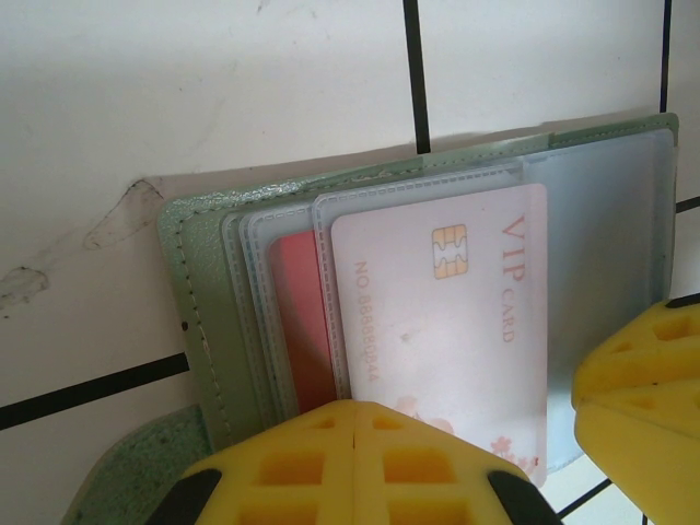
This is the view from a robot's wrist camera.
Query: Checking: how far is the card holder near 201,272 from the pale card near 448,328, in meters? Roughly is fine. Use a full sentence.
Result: A string stretched from the card holder near 201,272 to the pale card near 448,328 would measure 0.06 m.
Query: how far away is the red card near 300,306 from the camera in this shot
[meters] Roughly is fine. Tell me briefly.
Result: The depth of the red card near 300,306 is 0.09 m.
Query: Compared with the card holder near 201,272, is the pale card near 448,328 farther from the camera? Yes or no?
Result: yes
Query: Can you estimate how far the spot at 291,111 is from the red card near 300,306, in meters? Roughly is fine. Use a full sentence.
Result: As the crow flies, the red card near 300,306 to the spot at 291,111 is 0.04 m.
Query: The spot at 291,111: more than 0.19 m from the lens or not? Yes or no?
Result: no
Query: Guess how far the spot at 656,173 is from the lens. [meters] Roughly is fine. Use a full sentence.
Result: The estimated depth of the spot at 656,173 from the camera is 0.13 m.
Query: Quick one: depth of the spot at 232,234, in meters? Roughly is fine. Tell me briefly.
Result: The scene depth at the spot at 232,234 is 0.08 m.
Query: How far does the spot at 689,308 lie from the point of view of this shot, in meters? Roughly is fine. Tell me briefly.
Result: The depth of the spot at 689,308 is 0.12 m.
